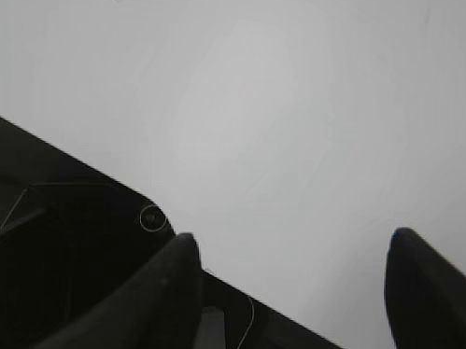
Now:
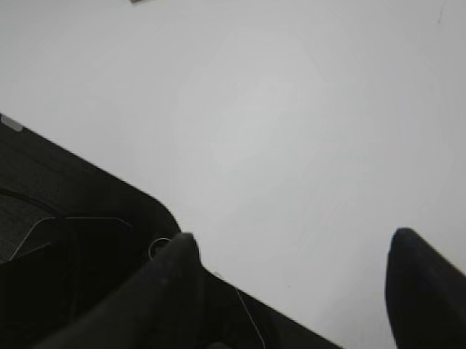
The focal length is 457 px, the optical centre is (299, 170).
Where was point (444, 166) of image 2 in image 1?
[426, 168]
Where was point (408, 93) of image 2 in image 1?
[393, 95]
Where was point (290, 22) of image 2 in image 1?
[278, 19]
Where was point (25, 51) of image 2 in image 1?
[9, 46]
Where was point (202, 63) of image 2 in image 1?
[189, 61]
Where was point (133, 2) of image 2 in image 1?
out of view
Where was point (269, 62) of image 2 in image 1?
[256, 61]
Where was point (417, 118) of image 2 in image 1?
[401, 121]
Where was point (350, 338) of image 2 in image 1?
[332, 330]
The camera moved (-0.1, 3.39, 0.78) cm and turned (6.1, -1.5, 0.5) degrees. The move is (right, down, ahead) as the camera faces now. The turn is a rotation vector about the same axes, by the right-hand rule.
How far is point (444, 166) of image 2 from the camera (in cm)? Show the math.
In image 1: (426, 168)
Lens distortion: small
Corrected for the turn = (426, 168) rotated by (-6.1, 1.5, -0.5) degrees = (440, 216)
Shift in y = 216 - 166 = 50 px
Pixels from centre = 216 - 170 = 46 px
Depth = (focal length * move down - pixels from centre * move ahead) / shift = (457 * 3.39 - 46 * 0.78) / 50 = (1549.23 - 35.88) / 50 = 1513.35 / 50 = 30.3 cm
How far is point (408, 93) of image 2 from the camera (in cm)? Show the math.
In image 1: (393, 95)
Lens distortion: small
Corrected for the turn = (393, 95) rotated by (-6.1, 1.5, -0.5) degrees = (404, 143)
Shift in y = 143 - 93 = 50 px
Pixels from centre = 143 - 170 = -27 px
Depth = (focal length * move down - pixels from centre * move ahead) / shift = (457 * 3.39 - (-27) * 0.78) / 50 = (1549.23 - (-21.06)) / 50 = 1570.29 / 50 = 31.4 cm
